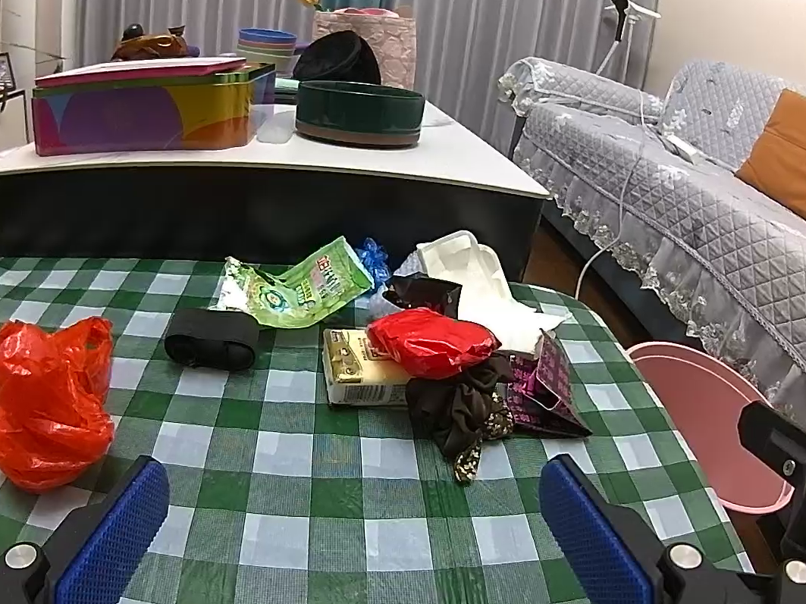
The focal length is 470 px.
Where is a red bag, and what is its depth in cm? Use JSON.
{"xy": [432, 343], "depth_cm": 25.2}
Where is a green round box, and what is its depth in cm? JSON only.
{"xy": [360, 112], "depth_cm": 43.1}
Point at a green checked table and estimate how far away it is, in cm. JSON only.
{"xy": [341, 561], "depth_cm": 20.3}
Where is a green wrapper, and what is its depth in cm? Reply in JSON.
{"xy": [303, 286], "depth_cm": 38.2}
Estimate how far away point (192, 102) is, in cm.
37.5
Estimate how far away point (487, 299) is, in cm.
38.6
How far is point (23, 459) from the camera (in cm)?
17.7
